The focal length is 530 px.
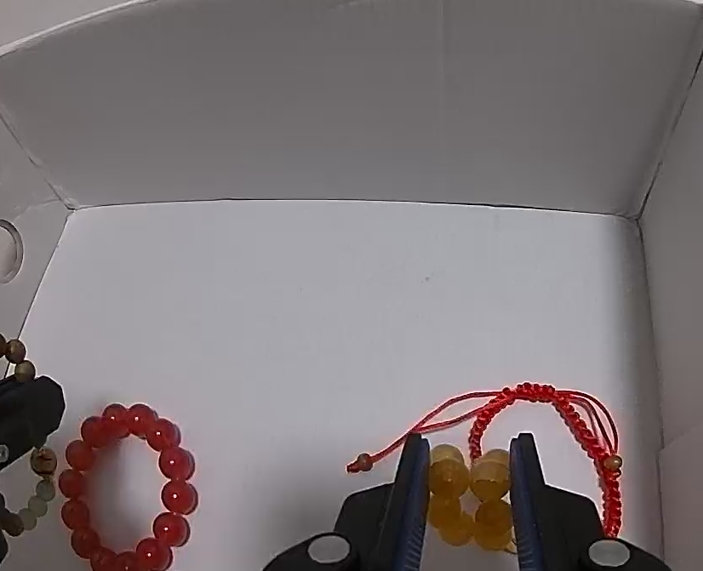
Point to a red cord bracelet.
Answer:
(544, 414)

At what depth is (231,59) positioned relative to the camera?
0.639ft

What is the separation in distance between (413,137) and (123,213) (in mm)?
176

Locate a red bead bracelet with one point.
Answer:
[129, 493]

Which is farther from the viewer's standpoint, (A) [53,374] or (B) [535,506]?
(A) [53,374]

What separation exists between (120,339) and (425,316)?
0.490 ft

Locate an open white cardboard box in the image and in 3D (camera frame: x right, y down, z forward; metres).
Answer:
(322, 312), at (-0.012, 0.012, 0.226)

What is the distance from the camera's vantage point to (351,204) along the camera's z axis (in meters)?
0.255

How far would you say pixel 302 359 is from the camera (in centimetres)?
21.7

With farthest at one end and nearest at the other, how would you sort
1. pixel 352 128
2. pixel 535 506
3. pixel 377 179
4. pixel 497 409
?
pixel 377 179
pixel 352 128
pixel 497 409
pixel 535 506

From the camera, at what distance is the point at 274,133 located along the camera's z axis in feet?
0.741

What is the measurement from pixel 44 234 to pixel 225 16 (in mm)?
182

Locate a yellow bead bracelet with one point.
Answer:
[469,493]

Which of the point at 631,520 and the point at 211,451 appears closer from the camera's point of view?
the point at 631,520

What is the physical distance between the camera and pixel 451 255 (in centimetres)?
22.9

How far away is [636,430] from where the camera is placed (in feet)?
0.566

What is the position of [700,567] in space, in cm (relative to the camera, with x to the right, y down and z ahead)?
(10.1, 8.6, 11.5)

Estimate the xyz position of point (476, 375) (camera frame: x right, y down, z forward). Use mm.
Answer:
(48, 35, 198)

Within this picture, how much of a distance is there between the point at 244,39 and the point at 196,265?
0.372 ft

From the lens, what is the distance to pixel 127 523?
192mm

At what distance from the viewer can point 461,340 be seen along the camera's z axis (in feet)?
0.679
